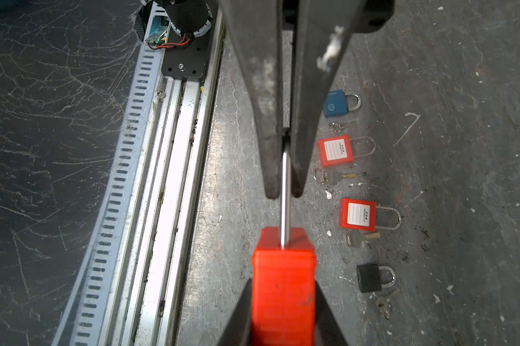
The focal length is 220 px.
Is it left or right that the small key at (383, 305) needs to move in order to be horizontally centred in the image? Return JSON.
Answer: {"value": "left"}
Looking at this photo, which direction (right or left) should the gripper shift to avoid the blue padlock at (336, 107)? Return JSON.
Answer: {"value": "left"}
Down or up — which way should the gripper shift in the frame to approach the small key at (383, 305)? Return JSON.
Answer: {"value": "down"}
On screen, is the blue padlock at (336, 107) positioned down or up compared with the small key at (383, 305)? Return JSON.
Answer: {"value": "up"}
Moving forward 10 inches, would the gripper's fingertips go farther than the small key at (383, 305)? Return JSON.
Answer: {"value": true}
